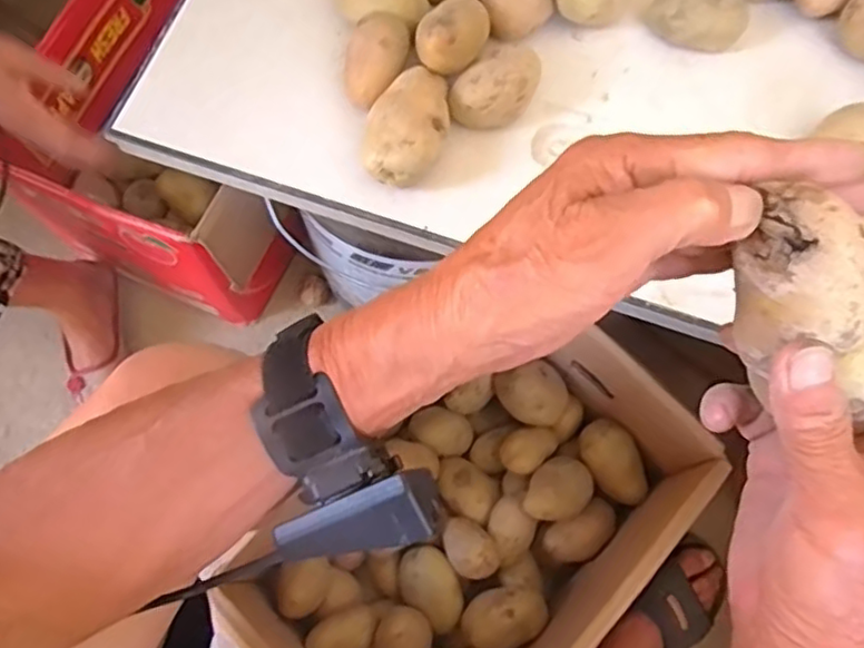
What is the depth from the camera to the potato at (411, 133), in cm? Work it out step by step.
Edges: (407, 68), (406, 187)
True span parallel to the image plane ~ 8.8 cm
Apparent span = sqrt((407 - 406)**2 + (187 - 68)**2) = 119 px
Focal length ~ 700 px
Distance = focal length * true span / apparent span = 700 * 8.8 / 119 = 51.8 cm
